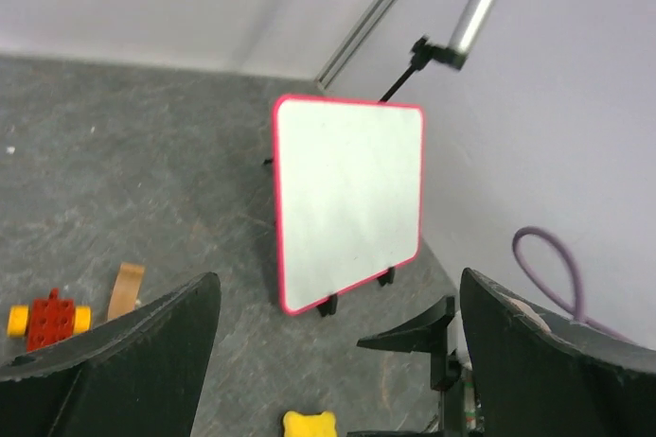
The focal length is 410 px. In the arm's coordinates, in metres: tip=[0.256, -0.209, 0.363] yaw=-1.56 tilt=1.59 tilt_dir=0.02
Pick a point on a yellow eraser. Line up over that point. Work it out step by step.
Yellow eraser: at (308, 428)
Going straight down, the gripper lands: below the picture
Gap right in the picture ≈ 0.188 m
Gap up in the picture ≈ 0.050 m
Picture right, in the arm's axes = (cos(yaw), sin(yaw)) = (cos(-1.56), sin(-1.56)) = (0.011, -1.000)
Picture up, in the arm's axes = (-sin(yaw), cos(yaw)) = (1.000, 0.011)
Move = gap right × picture right + gap up × picture up = 0.188 × (0.011, -1.000) + 0.050 × (1.000, 0.011) = (0.052, -0.187) m
New position = tip + move = (0.256, -0.209) + (0.052, -0.187) = (0.308, -0.396) m
Distance to move = √(0.052² + (-0.187)²) = 0.194 m
Lined up to begin with (within 0.02 m)? 0.194 ≥ 0.02, so no
